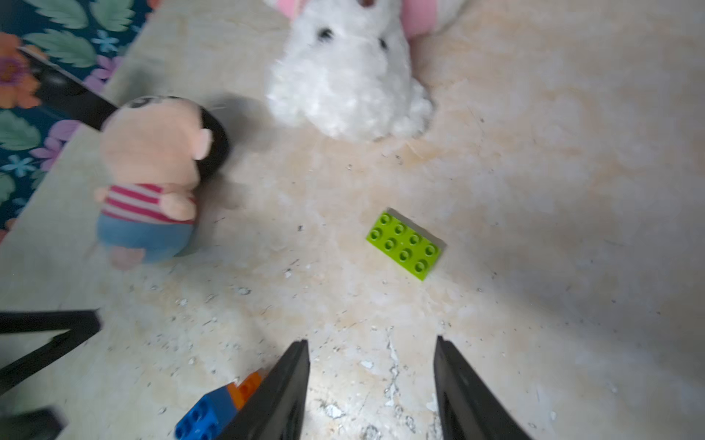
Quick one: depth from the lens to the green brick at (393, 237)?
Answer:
That's 22.2 cm.
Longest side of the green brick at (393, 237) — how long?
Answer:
About 6.0 cm, I think.
